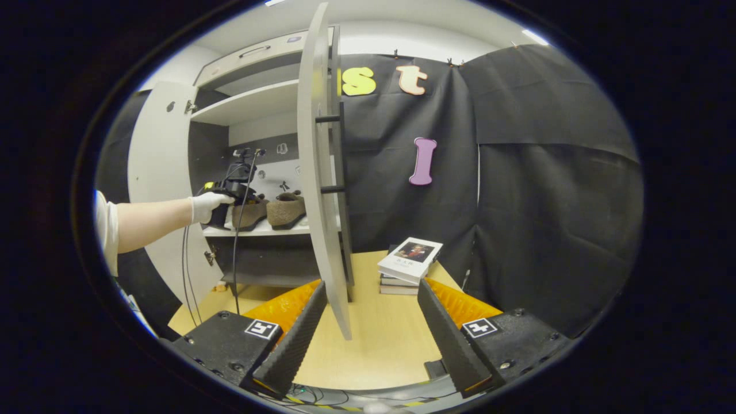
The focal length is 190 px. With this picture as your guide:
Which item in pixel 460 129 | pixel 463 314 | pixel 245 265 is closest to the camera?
pixel 463 314

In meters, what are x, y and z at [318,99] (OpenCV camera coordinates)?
(-0.074, -0.186, 0.215)

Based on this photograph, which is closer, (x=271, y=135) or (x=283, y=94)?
(x=283, y=94)

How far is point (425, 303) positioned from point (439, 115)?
3.620 feet

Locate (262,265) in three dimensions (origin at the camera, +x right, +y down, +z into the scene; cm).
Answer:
(-40.6, 23.6, 59.0)

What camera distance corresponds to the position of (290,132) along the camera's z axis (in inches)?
25.37

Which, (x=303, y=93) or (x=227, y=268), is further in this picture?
(x=227, y=268)

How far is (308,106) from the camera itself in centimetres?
16.1

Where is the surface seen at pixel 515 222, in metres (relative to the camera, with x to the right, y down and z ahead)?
(0.766, 0.064, 0.734)

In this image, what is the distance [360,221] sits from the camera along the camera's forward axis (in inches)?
39.66

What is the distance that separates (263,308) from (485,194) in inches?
45.92

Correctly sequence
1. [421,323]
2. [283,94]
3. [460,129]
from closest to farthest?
[283,94] → [421,323] → [460,129]

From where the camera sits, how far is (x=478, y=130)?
0.855 m

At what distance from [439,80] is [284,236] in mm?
1352

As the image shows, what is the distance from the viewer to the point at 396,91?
0.844 metres

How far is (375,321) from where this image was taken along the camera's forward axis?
19.97 inches

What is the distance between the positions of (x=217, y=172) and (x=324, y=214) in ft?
2.152

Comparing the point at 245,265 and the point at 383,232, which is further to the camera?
the point at 383,232

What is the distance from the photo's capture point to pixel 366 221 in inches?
39.89

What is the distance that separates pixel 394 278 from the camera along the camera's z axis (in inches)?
27.28

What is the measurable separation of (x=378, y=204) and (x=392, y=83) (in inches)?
32.85

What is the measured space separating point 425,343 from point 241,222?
0.681 m

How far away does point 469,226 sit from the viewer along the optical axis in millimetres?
1078
